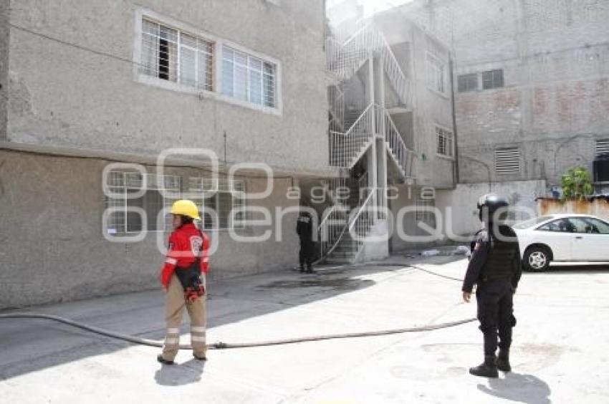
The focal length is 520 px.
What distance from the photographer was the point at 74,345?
5754 mm

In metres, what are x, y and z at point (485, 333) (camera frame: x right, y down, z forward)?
(1.66, 1.21, 4.81)

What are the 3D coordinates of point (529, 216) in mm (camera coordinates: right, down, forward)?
(8919, 583, 20797)

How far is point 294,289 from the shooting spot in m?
9.99

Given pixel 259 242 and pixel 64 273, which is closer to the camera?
pixel 64 273

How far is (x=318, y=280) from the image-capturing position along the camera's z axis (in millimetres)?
11469

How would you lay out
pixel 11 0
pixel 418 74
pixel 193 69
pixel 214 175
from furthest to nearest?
pixel 418 74
pixel 214 175
pixel 193 69
pixel 11 0

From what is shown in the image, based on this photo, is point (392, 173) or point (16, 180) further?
point (392, 173)

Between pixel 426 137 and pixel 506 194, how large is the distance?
4448 mm

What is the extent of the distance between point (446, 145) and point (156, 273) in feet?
51.2

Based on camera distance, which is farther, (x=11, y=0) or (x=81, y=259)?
(x=81, y=259)

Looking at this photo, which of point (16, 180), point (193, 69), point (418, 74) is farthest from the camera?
point (418, 74)

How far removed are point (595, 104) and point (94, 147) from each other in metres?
19.5

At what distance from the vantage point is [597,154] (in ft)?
67.1

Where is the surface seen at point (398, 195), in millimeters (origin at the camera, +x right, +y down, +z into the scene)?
(3527, -255, 19609)

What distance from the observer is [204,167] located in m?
11.1

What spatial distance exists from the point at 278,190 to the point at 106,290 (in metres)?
5.38

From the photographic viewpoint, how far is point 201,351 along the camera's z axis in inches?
206

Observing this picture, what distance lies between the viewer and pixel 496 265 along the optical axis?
15.9 feet

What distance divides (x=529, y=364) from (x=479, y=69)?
20.0m

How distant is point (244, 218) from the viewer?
41.5ft

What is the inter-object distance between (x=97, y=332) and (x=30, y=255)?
2919 mm

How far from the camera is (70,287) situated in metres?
8.80
